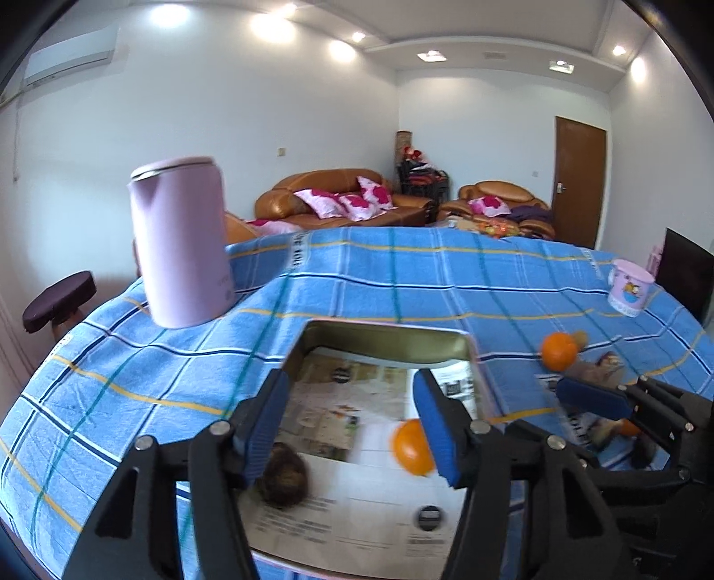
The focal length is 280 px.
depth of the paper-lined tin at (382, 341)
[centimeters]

The paper-lined tin at (382, 341) sits about 24.6 cm away.

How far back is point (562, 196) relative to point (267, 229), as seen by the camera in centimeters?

Around 148.3 cm deeper.

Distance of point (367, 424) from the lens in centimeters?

Point (367, 424) sits about 19.5 cm away.

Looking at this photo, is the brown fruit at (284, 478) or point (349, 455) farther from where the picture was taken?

It's point (349, 455).

